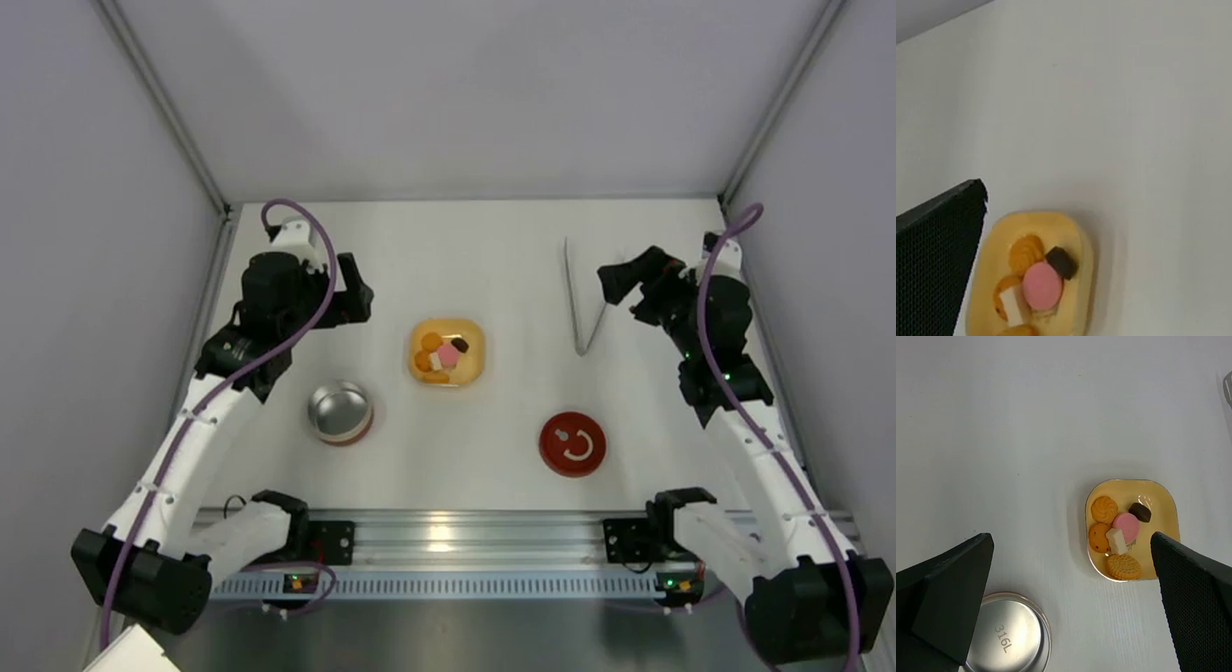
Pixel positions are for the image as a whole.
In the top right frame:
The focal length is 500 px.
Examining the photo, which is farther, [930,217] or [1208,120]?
[1208,120]

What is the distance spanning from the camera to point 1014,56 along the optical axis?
26.25 inches

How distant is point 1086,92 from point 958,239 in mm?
431

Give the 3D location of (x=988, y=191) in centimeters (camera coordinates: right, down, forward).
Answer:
(-8.7, 2.6, 61.4)

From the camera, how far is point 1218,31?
44.9 centimetres

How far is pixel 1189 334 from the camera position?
387mm

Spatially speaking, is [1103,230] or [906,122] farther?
[906,122]

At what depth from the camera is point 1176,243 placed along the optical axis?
0.42m

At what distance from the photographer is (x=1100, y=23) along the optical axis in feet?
1.87

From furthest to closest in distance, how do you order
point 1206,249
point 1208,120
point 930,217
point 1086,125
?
point 1086,125
point 1208,120
point 1206,249
point 930,217

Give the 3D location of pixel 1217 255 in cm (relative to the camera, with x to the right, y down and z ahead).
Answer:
(12.2, 7.0, 38.9)

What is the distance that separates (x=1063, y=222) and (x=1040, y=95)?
186 mm

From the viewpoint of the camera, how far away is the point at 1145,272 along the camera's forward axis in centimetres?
43.0

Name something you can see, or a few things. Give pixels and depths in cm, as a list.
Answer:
- food (1036, 288): 49.4 cm

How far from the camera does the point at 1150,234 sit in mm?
438

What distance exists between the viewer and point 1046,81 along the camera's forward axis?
0.60 m

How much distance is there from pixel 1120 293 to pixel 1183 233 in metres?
0.08

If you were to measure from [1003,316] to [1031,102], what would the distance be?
0.24 metres
